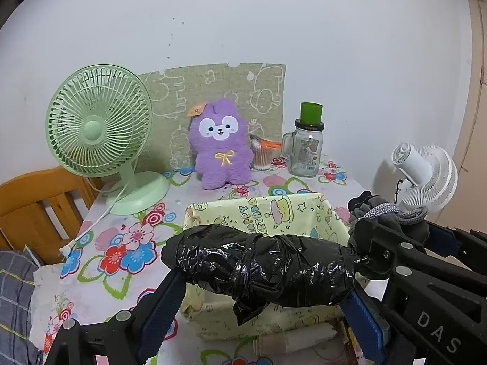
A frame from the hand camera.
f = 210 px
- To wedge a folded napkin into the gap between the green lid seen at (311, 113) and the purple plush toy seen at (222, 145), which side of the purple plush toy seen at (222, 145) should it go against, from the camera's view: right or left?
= right
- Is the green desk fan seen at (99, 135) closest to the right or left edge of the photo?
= left
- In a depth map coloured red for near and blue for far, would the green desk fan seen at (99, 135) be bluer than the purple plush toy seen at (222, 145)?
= no
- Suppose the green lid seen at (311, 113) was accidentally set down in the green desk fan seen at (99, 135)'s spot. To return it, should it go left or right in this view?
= right
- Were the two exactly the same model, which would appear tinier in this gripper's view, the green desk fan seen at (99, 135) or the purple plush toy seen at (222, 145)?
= the purple plush toy
